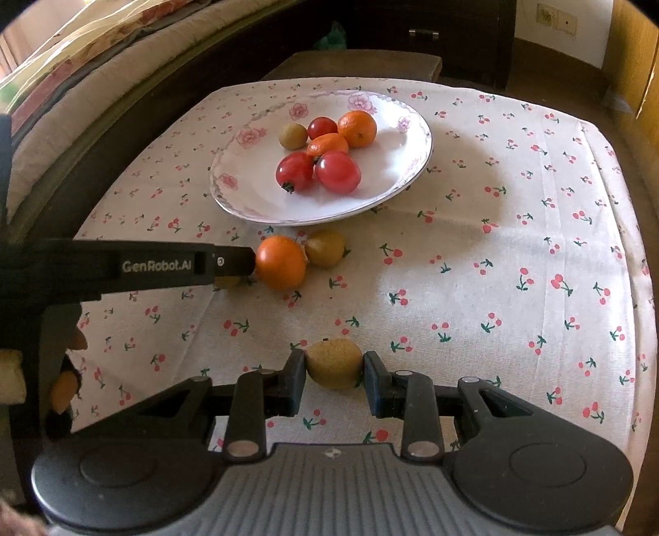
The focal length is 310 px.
Q: What is the distance between the camera and the spot at x=456, y=367? Use millimeters.
A: 162
Q: Find a brown fruit. Give the pixel, then the depth in millimeters.
A: x=334, y=364, 133mm
